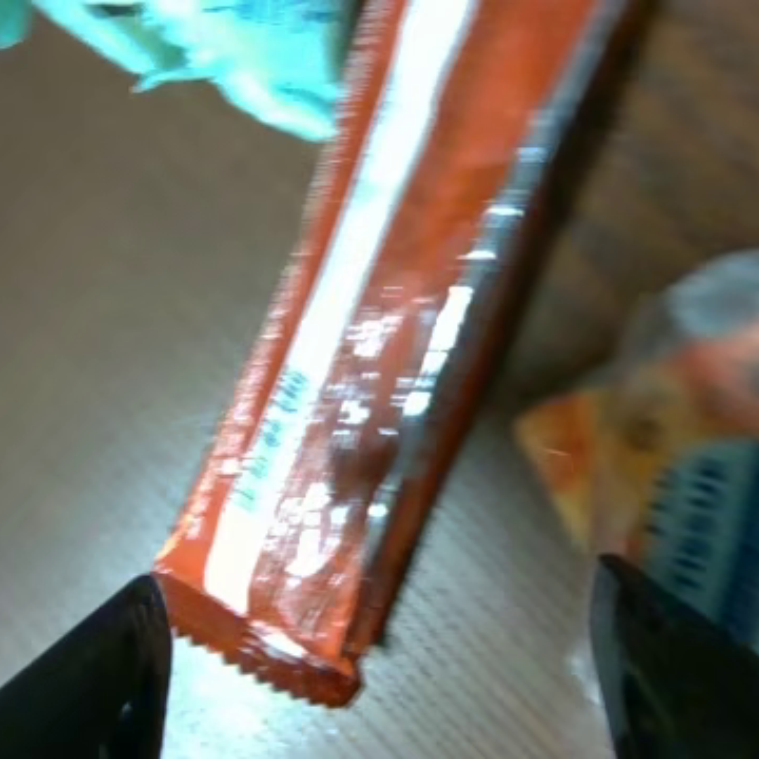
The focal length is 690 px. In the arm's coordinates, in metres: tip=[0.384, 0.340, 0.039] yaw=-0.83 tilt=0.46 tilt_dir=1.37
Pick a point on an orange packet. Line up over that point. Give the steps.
Orange packet: at (287, 551)
Going straight down, the gripper lands at: (413, 553)
Offset right in the picture: about -0.022 m
Offset up in the picture: about 0.001 m
Picture right, in the arm's axes = (cos(yaw), sin(yaw)) = (cos(-0.83), sin(-0.83)) = (0.675, -0.738)
Picture up, in the arm's axes = (-sin(yaw), cos(yaw)) = (0.738, 0.675)
Move = offset right * picture right + offset up * picture up = -0.022 * (0.675, -0.738) + 0.001 * (0.738, 0.675) = (-0.014, 0.017) m
Target = tip + move = (0.384, 0.340) + (-0.014, 0.017) = (0.370, 0.357) m
Length of the move = sqrt((-0.014)^2 + 0.017^2) = 0.022 m
Already lined up (within 0.02 m)? 0.022 >= 0.02, so no
